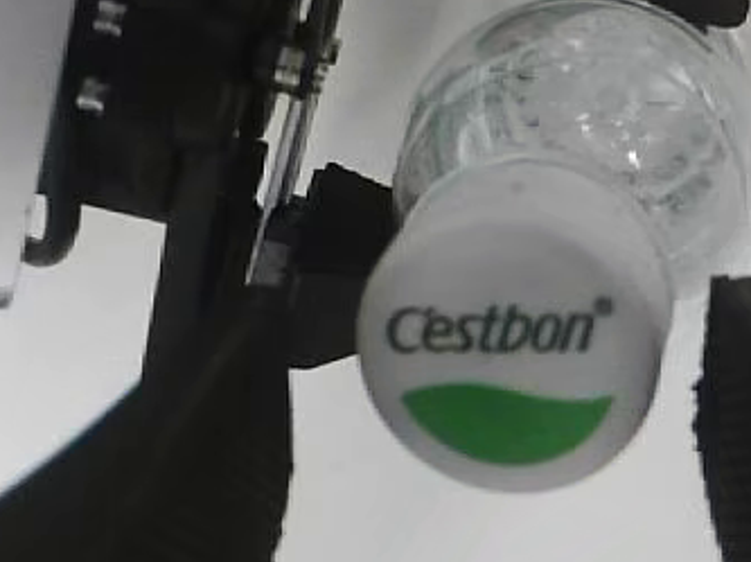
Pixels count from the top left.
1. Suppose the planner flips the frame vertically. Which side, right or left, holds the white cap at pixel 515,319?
right
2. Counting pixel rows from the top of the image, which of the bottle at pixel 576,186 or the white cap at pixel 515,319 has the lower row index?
the bottle
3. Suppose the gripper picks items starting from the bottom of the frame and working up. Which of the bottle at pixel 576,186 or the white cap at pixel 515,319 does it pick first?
the white cap
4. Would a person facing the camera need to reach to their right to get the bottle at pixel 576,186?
no
